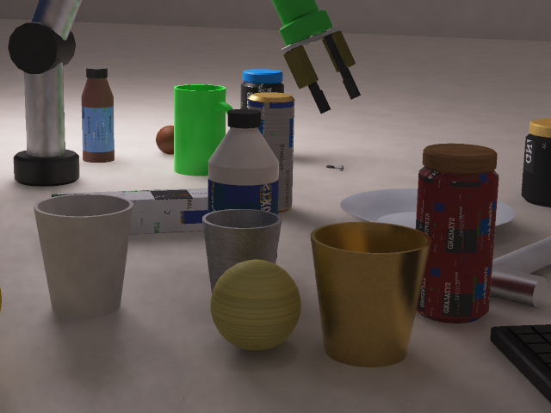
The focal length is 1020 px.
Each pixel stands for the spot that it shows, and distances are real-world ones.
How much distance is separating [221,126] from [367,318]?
68.5 centimetres

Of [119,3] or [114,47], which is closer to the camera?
[114,47]

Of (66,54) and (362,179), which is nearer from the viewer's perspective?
(66,54)

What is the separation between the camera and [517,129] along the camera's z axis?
179.7 cm

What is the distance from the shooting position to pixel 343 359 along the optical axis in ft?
2.429

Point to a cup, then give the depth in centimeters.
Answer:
(84, 251), 80.2 centimeters

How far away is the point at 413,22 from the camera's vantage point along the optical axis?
394.5 cm

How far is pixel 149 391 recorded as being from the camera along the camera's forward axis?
68.9cm

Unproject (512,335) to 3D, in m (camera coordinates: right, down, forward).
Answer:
(0.179, 0.098, 0.765)

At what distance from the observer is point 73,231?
795 mm

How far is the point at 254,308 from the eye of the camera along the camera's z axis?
0.727 meters

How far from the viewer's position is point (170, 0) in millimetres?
4212

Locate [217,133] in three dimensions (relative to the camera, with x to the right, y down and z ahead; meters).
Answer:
(-0.078, -0.097, 1.360)

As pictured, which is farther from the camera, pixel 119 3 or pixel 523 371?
pixel 119 3

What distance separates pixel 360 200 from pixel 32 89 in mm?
437

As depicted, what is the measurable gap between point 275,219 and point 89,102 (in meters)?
0.641

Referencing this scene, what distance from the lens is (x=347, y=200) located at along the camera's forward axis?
1.149 m

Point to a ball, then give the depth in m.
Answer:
[165, 139], 1.483 m

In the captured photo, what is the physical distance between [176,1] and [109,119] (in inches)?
113.16
